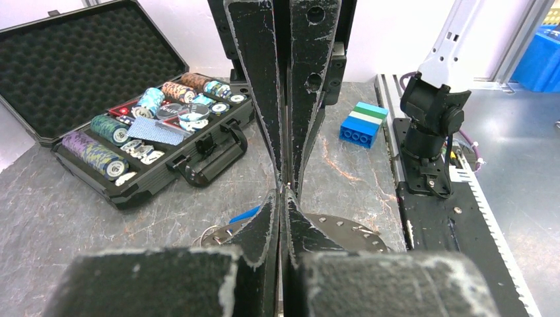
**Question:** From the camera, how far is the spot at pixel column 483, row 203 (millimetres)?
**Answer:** 437

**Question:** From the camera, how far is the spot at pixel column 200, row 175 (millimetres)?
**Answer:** 464

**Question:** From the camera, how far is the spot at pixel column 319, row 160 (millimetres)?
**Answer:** 518

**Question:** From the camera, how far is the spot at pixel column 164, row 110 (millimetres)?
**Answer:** 539

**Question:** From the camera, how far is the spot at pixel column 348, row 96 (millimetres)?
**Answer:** 678

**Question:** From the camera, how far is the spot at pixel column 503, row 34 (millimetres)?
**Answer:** 646

